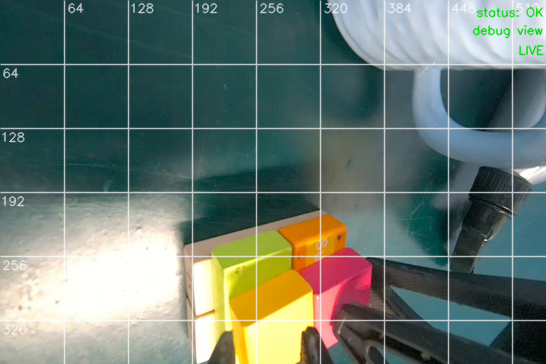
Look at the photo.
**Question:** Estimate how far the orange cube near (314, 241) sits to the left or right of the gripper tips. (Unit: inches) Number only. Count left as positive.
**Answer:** -0.9

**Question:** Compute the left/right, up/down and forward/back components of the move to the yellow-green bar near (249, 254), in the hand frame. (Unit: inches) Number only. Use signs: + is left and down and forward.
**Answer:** (+0.2, -0.2, +1.3)

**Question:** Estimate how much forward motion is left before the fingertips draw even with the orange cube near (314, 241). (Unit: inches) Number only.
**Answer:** 1.7

